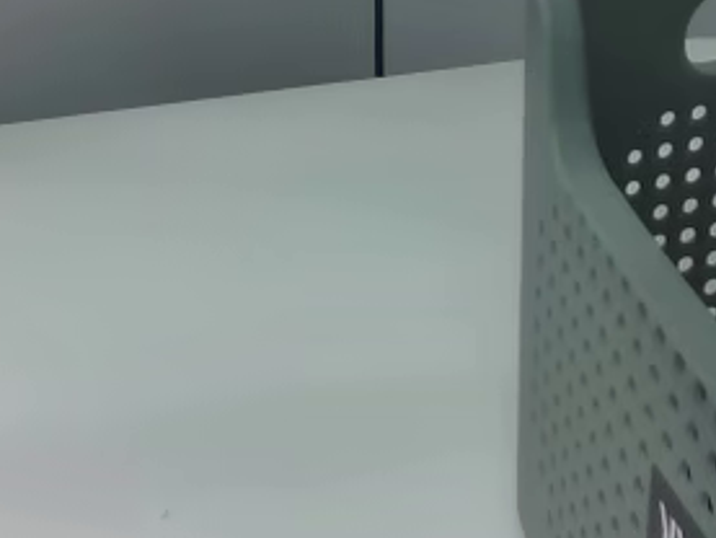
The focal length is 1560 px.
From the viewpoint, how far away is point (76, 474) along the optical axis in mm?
517

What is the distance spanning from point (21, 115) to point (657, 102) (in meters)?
0.489

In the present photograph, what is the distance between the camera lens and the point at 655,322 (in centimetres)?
31.1

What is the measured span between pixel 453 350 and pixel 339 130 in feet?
0.595

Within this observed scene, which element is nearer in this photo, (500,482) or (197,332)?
(500,482)

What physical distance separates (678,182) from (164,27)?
0.455 m

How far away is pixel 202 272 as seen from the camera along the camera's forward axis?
2.030 feet

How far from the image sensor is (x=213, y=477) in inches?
20.26

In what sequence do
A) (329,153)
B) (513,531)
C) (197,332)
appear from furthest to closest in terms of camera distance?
1. (329,153)
2. (197,332)
3. (513,531)

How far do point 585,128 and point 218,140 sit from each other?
0.375 metres

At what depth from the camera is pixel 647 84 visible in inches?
17.88

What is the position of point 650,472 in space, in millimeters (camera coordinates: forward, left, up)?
(343, -63, -44)

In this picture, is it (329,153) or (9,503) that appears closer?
(9,503)

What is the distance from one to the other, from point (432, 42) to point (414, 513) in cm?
46.3

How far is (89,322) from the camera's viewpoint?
59.2 cm

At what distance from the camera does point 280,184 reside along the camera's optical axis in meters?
0.679

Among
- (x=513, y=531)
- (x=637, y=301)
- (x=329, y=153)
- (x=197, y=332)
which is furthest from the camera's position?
(x=329, y=153)

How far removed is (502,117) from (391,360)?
19.9 centimetres

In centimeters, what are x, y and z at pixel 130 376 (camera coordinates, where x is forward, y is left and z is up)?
(56.3, 8.2, -3.9)

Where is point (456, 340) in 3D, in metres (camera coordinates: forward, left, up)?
(0.578, -0.036, -0.026)

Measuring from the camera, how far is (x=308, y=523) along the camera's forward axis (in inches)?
19.46

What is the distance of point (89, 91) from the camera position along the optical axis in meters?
0.870
